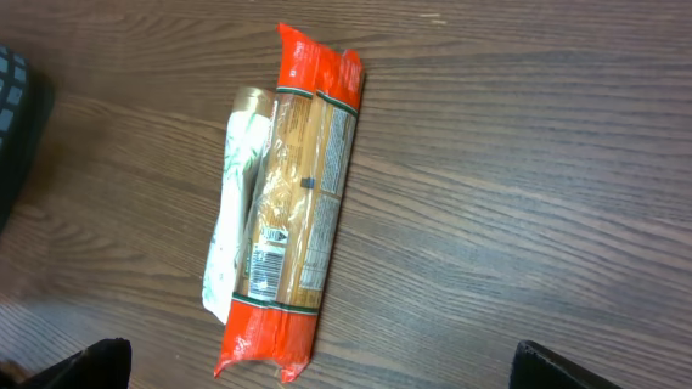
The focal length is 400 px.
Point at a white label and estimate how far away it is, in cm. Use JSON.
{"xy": [327, 204], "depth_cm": 34.6}
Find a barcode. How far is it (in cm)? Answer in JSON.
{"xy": [268, 254], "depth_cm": 32.2}
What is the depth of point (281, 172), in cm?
33.4
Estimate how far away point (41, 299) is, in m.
0.492
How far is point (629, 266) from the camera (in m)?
0.277
